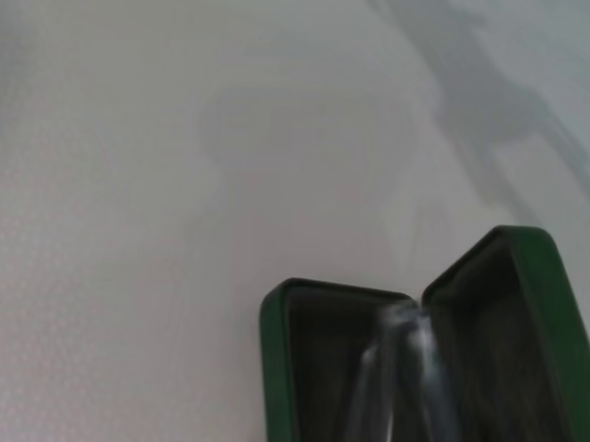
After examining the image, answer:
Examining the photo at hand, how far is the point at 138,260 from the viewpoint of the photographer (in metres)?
0.218

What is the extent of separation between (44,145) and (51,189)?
0.057 feet

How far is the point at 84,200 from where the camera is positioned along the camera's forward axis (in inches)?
8.65

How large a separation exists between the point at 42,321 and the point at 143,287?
0.111ft

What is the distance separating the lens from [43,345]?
0.626ft

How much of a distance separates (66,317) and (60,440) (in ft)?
0.121

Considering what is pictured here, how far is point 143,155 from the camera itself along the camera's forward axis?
0.240m

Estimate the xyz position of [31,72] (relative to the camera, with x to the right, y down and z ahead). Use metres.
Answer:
(-0.097, -0.055, 0.234)

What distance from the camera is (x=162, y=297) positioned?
0.216 metres

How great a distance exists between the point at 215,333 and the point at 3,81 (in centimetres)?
11.8

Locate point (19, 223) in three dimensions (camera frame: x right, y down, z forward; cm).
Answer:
(-9.0, 0.1, 20.6)

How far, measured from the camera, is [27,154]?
21.8 centimetres

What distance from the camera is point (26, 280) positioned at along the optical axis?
0.198 meters

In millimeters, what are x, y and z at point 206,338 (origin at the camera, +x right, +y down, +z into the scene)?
(-31, 41, 217)

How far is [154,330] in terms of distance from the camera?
0.209 meters

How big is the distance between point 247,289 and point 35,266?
7.3 cm

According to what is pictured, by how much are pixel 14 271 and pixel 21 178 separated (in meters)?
0.034

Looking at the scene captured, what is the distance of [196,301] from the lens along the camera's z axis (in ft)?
0.727
